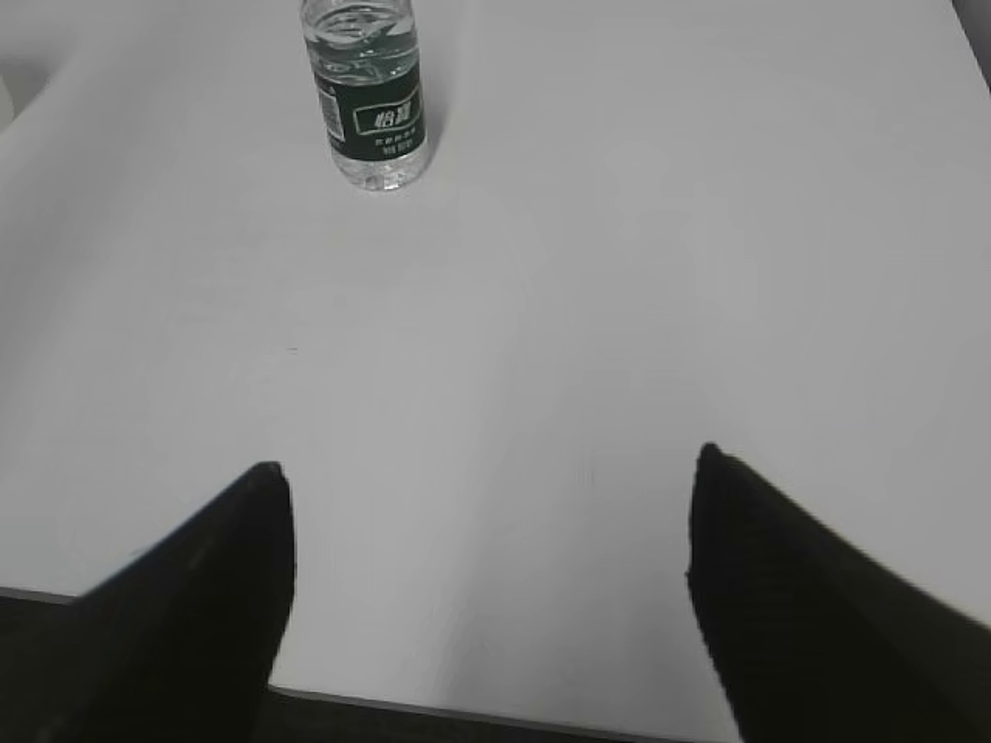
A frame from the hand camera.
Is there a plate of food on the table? No, there isn't
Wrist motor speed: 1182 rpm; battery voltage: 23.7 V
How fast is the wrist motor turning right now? 1182 rpm
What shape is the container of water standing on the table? Roughly cylindrical
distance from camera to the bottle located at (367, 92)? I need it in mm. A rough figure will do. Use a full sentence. The z-distance from the camera to the bottle located at (367, 92) is 417 millimeters.
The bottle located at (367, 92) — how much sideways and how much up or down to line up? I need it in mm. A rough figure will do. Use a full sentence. Lining the jaws up with the bottle located at (367, 92) requires a translation of 61 millimeters to the left and 26 millimeters up.
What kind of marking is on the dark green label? White Chinese characters in an outlined box
